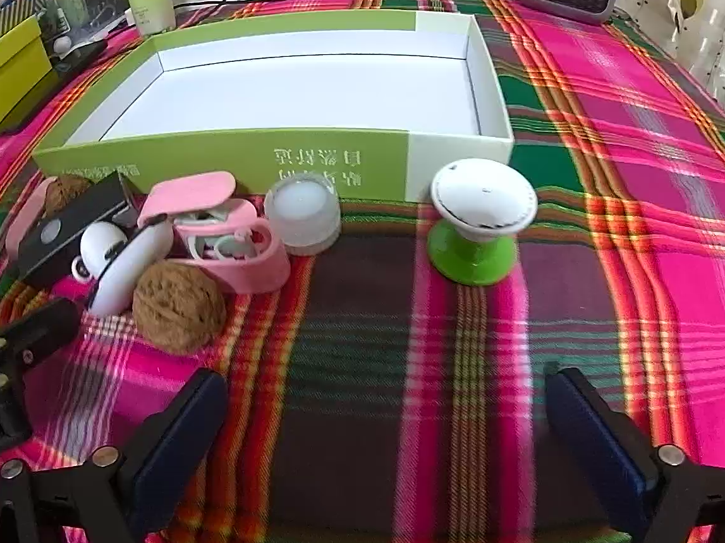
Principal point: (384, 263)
Operator: Find the white massager in the camera frame (x right, y forward, z up) and report its coordinates in cm.
Robot: (-8.8, 11.1, -0.1)
Operator: Relative to the camera, what is the 3D location of the round button? Give three values in cm along the axes x right, y forward, z up.
Robot: (-14.9, 12.6, 1.5)
